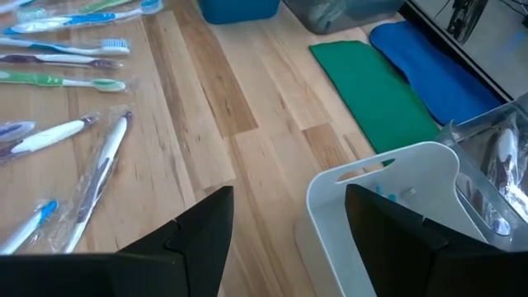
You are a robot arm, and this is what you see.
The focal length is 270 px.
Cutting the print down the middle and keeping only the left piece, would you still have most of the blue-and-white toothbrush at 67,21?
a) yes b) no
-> a
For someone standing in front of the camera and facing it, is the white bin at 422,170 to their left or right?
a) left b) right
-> a
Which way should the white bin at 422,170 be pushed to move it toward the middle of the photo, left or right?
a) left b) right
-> a
